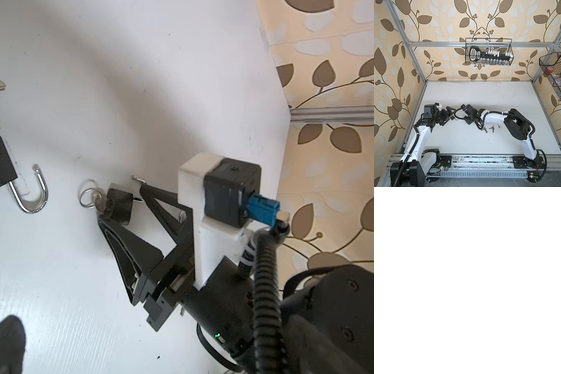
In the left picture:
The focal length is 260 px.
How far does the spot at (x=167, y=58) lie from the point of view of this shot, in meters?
0.307 meters

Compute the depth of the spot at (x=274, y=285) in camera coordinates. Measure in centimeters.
10.5 centimeters

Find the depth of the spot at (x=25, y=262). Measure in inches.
7.3 inches

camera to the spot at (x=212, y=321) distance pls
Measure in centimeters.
20.9 centimeters

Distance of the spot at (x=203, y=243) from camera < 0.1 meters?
no

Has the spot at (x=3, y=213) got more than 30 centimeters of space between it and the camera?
no

